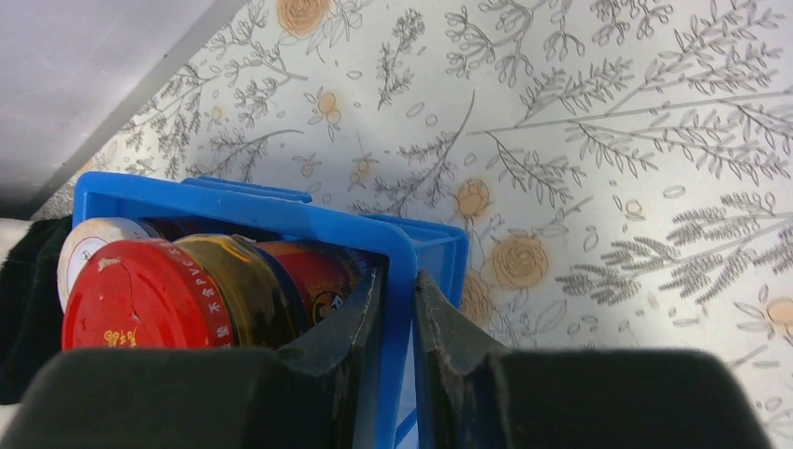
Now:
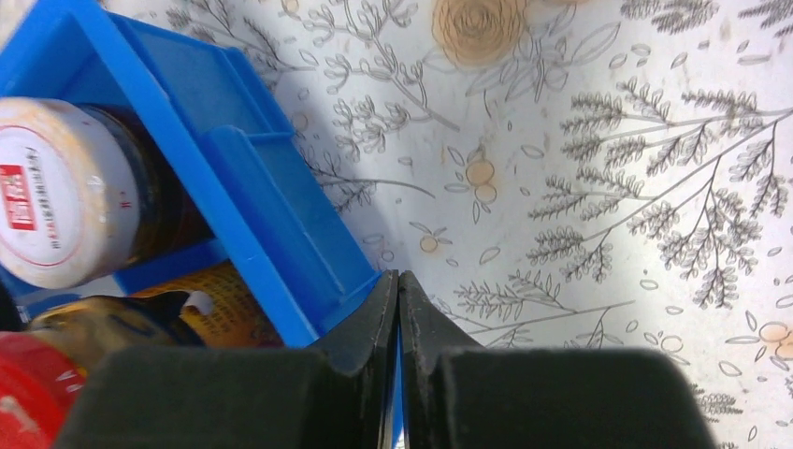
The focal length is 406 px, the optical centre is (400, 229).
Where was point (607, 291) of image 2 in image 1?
out of view
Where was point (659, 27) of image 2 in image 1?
[598, 301]
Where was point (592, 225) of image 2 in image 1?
out of view
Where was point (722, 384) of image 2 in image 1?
out of view
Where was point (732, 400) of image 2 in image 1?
out of view
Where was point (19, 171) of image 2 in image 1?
out of view
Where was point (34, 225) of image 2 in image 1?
out of view
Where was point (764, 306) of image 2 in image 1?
out of view
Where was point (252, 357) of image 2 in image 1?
on the gripper
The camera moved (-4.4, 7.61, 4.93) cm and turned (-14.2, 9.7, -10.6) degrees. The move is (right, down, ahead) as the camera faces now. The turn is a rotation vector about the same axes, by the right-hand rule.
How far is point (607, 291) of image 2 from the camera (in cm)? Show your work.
In image 1: out of view, so can't triangulate
Depth ≈ 17.9 cm
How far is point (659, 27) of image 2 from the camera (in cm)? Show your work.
In image 1: (598, 301)
Lens distortion: small
Without the rotation = (598, 301) rotated by (14.2, -9.7, 10.6) degrees = (510, 225)
Disparity in y = 225 - 27 = 198 px
Pixels from centre = 225 - 229 = -4 px
Depth = (focal length × move down - pixels from centre × move ahead) / disparity = (406 × 7.61 - (-4) × 4.93) / 198 = (3089.66 - (-19.72)) / 198 = 3109.38 / 198 = 15.7 cm
